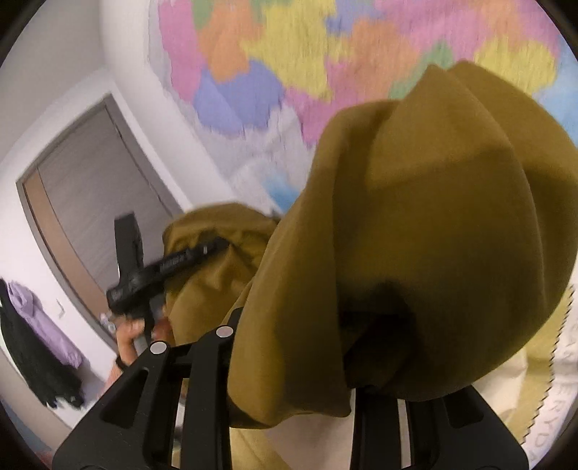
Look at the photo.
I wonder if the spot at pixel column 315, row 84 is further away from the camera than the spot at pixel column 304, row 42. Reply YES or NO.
YES
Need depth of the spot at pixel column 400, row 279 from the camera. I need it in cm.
about 6.2 centimeters
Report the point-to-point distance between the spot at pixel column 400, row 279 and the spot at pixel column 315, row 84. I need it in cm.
about 23.5 centimeters
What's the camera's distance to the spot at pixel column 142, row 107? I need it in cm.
about 68.6 centimeters
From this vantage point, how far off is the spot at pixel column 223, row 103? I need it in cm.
about 34.7 centimeters
